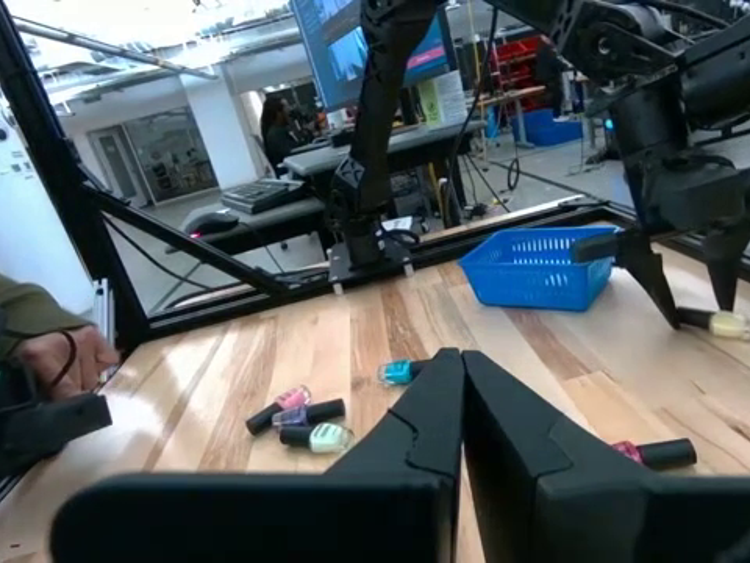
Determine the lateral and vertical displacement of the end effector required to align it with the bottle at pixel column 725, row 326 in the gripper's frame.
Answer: 24.6 centimeters right and 12.4 centimeters down
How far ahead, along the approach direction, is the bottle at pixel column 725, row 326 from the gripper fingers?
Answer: roughly 28.2 centimeters
